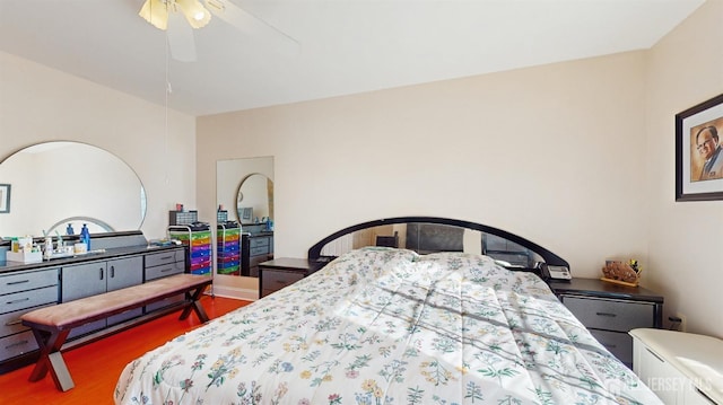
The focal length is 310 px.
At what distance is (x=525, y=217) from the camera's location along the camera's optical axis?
2.83m

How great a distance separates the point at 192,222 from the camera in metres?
4.18

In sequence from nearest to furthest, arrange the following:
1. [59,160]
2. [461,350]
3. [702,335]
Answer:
[461,350] → [702,335] → [59,160]

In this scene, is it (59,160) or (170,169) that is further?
(170,169)

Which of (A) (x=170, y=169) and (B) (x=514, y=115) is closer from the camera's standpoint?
(B) (x=514, y=115)

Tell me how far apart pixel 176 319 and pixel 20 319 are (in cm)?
130

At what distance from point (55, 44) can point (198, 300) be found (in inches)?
102

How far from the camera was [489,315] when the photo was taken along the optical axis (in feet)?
5.85

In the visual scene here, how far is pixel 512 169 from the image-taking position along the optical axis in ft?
9.41

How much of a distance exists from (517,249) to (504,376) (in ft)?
6.33

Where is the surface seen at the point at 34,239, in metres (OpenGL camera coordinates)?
(-2.95, -0.34, -2.78)

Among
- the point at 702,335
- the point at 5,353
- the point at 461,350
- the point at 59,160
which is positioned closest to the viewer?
the point at 461,350

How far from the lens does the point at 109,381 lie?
7.23 feet

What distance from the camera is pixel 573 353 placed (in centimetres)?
129

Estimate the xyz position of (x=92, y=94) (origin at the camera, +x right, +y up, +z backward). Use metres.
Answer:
(-2.82, 1.13, -3.23)

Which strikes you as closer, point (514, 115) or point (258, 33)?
point (258, 33)

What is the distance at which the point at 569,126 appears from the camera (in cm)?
270

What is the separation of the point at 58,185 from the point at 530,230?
4.50m

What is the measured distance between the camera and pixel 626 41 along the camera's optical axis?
7.79 ft

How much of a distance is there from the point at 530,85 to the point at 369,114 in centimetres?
156

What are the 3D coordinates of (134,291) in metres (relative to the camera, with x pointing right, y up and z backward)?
(-2.02, -0.79, -2.75)

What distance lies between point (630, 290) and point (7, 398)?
4332 mm

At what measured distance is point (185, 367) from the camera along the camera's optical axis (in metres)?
1.21
